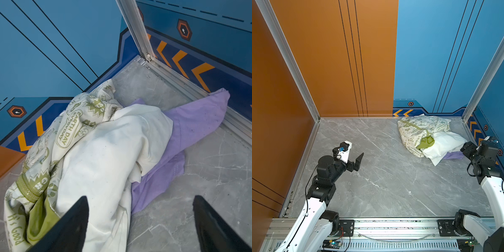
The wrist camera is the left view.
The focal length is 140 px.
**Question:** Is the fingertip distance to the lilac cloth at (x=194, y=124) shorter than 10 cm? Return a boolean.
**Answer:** False

